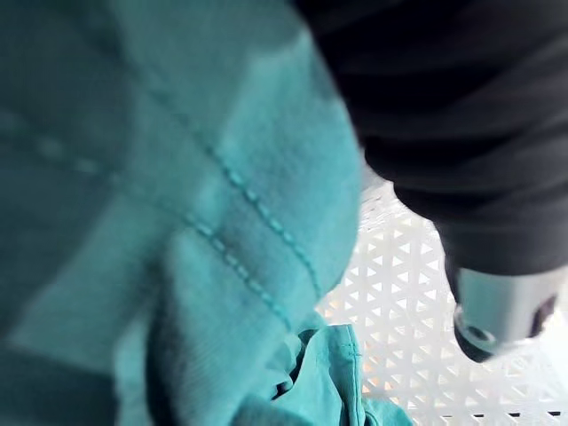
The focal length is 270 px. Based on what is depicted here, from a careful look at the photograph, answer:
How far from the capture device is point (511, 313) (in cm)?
13.1

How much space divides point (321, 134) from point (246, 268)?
0.037 m

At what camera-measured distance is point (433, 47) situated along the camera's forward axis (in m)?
0.036

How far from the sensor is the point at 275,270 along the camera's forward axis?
0.225 feet

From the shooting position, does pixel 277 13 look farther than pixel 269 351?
No

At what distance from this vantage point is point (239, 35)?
47 mm

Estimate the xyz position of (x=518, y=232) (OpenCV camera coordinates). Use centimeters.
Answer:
(7.4, 0.4, 8.8)

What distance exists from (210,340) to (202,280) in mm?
15

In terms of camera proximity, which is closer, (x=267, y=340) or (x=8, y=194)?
(x=8, y=194)

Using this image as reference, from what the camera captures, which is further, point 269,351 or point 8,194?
point 269,351

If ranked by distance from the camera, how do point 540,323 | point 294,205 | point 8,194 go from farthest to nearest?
point 540,323, point 294,205, point 8,194

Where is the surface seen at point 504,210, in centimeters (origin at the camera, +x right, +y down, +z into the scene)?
(7.3, -0.3, 9.3)

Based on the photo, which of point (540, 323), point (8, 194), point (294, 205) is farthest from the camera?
point (540, 323)

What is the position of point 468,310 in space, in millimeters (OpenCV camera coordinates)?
(93, 48, 143)

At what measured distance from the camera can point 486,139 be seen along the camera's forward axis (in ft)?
0.251

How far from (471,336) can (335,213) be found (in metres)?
0.140

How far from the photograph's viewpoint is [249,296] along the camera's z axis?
0.216ft

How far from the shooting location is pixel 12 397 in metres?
0.039

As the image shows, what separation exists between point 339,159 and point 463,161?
1.55 inches

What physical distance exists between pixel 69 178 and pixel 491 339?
0.629 ft

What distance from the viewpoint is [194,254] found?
0.193ft

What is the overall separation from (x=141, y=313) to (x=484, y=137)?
3.77 inches

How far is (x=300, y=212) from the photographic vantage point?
0.064 metres
